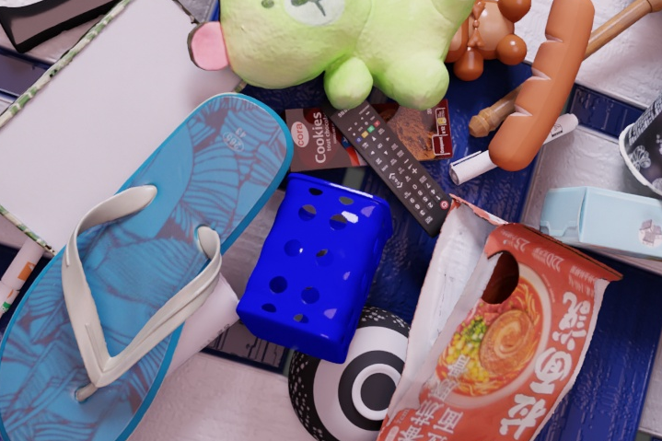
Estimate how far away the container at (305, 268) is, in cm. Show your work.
Edges: (344, 187), (285, 347)
Actual size ≈ 13.2 cm
Apparent size = √((344 - 285)² + (347 - 187)²) = 171 px
Focal length ≈ 840 px
Distance from the camera = focal length × actual size / apparent size = 840 × 13.2 / 171 = 64.8 cm
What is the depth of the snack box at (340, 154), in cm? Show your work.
Edges: (292, 141), (450, 128)
Actual size ≈ 13.5 cm
Apparent size = √((450 - 292)² + (141 - 128)²) = 159 px
Distance from the camera = focal length × actual size / apparent size = 840 × 13.5 / 159 = 71.3 cm
